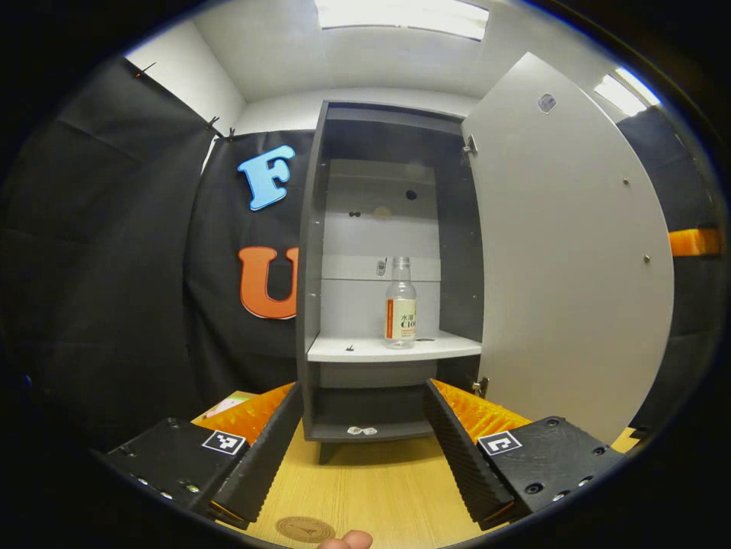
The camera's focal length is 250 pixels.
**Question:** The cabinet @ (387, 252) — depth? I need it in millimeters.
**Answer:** Estimated at 699 millimeters.

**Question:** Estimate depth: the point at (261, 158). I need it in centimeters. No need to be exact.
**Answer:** I'd estimate 94 centimeters.

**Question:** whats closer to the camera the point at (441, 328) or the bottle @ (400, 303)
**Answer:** The bottle @ (400, 303) sits closer.

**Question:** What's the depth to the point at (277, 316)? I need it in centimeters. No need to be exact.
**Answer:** 83 centimeters, roughly.

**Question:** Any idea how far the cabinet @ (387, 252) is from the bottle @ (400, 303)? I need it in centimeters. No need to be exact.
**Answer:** I get 28 centimeters.

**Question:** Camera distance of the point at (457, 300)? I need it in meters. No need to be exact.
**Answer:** Around 0.58 meters.

